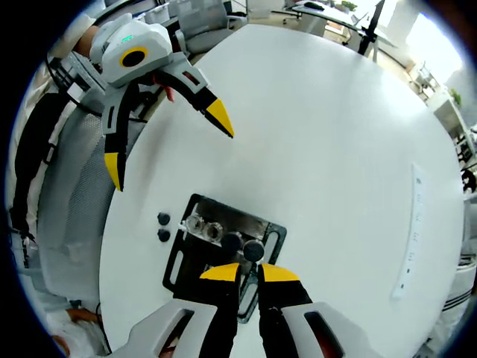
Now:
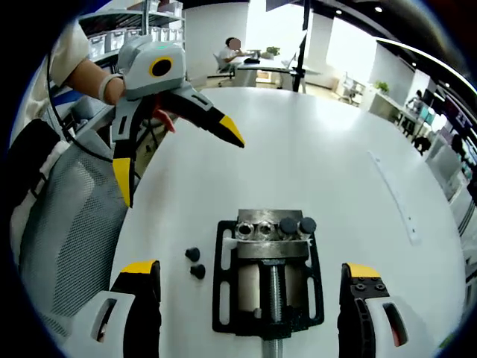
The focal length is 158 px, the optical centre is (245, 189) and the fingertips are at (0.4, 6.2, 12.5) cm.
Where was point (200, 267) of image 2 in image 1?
[165, 233]
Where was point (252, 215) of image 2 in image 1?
[211, 209]
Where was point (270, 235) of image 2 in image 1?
[216, 239]
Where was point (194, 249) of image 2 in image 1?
[164, 215]
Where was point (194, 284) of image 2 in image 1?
[159, 243]
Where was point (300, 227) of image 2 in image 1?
[244, 251]
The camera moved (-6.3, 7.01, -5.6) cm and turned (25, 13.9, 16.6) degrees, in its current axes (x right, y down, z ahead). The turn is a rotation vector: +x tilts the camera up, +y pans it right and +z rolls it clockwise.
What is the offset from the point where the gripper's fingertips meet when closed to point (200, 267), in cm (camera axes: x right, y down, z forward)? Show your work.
In image 1: (165, 233)
Lens distortion: significant, but it mostly cancels in the depth
Corrected for the turn = (165, 233) rotated by (-25, -13.9, -16.6) degrees = (107, 391)
Disparity in y = 391 - 267 = 124 px
Pixels from centre = 391 - 189 = 202 px
Depth = (focal length * move down - pixels from centre * move ahead) / disparity = (158 * 7.01 - 202 * (-5.6)) / 124 = (1107.58 - (-1131.2)) / 124 = 2238.78 / 124 = 18.1 cm
Right of the camera ≈ -5.9 cm
Down from the camera ≈ 10.1 cm
Offset = (right, down, depth) - fingertips = (-5.9, 10.1, 18.1) - (0.4, 6.2, 12.5) = (-6.3, 3.9, 5.6) cm
Between the fingers? no
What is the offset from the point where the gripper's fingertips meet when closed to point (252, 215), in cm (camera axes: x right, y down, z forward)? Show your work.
In image 1: (211, 209)
Lens distortion: small
Corrected for the turn = (211, 209) rotated by (-25, -13.9, -16.6) degrees = (178, 313)
Disparity in y = 313 - 215 = 98 px
Pixels from centre = 313 - 189 = 124 px
Depth = (focal length * move down - pixels from centre * move ahead) / disparity = (158 * 7.01 - 124 * (-5.6)) / 98 = (1107.58 - (-694.4)) / 98 = 1801.98 / 98 = 18.4 cm
Right of the camera ≈ 0.8 cm
Down from the camera ≈ 3.2 cm
Offset = (right, down, depth) - fingertips = (0.8, 3.2, 18.4) - (0.4, 6.2, 12.5) = (0.4, -3.0, 5.9) cm
Between the fingers? no
